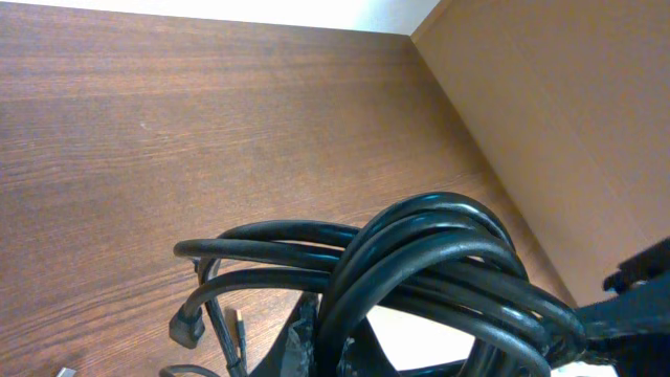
- depth of point (527, 177): 78.1 centimeters
- distance camera to point (464, 180): 74.3 centimeters
- camera depth of point (564, 74): 68.8 centimeters
- depth diff point (521, 246) - point (24, 226): 41.3 centimeters
- 3D dist point (521, 246) to point (464, 180): 19.3 centimeters
- point (24, 226) to point (638, 350) dist: 46.6 centimeters
